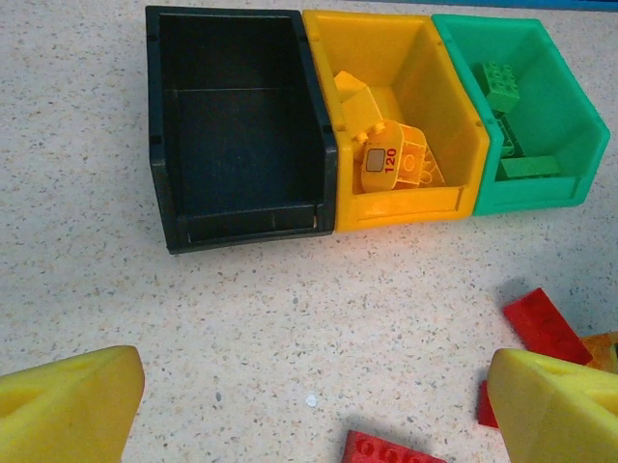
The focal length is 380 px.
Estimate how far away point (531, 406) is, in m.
0.08
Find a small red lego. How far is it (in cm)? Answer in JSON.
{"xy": [546, 333], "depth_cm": 29.1}
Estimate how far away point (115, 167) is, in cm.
30.6
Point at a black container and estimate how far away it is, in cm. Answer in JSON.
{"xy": [243, 149], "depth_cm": 33.1}
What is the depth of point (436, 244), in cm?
33.2
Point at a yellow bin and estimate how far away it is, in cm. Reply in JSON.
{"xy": [391, 52], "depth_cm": 35.1}
